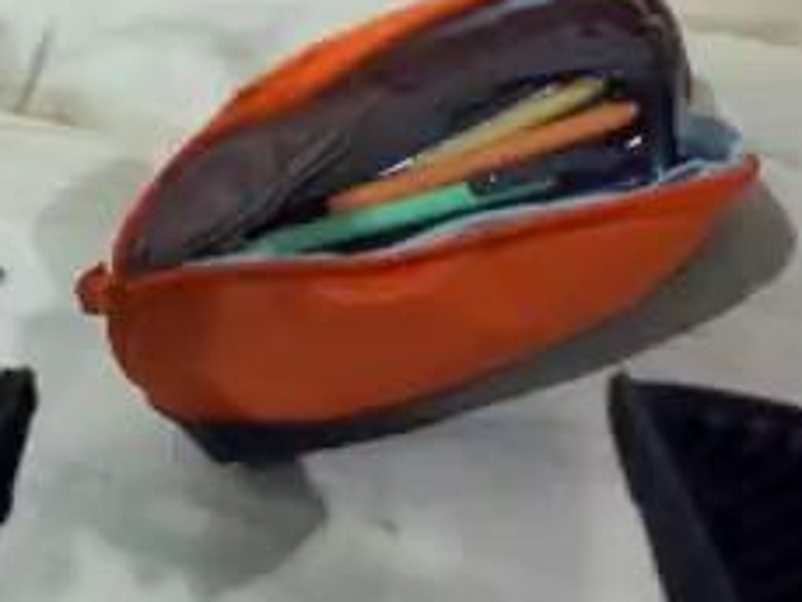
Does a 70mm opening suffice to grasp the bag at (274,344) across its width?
Nope
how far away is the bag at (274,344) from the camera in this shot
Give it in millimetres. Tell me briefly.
Somewhere near 437mm.
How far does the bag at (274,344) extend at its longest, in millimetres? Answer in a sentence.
My estimate is 217mm.
